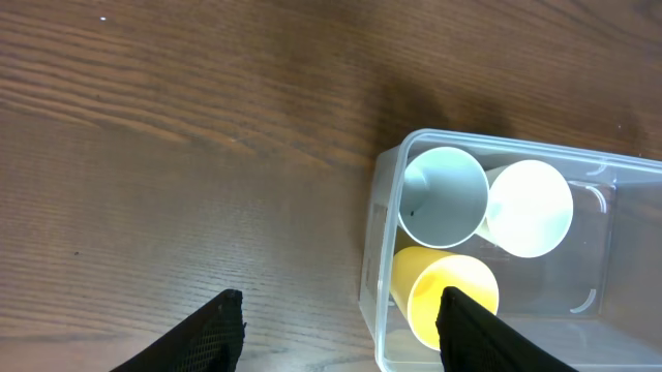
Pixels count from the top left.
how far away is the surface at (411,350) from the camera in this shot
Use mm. 275 millimeters.
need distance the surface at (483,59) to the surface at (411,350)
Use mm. 297 millimeters.
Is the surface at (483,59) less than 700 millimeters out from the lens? Yes.
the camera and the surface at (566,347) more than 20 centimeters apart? Yes.
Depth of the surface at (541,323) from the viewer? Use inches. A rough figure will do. 15 inches.
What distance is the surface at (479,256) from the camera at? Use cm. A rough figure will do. 36 centimeters.
